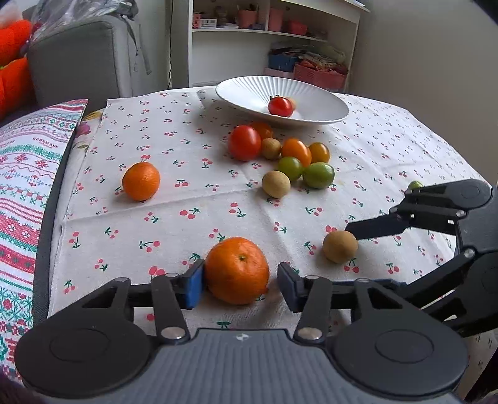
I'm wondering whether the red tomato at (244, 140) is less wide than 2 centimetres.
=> no
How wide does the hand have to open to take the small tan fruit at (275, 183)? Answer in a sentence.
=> To grasp the small tan fruit at (275, 183), the gripper must open about 2.8 centimetres.
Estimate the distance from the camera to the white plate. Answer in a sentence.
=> Along the camera's viewing axis, the white plate is 35.4 centimetres out.
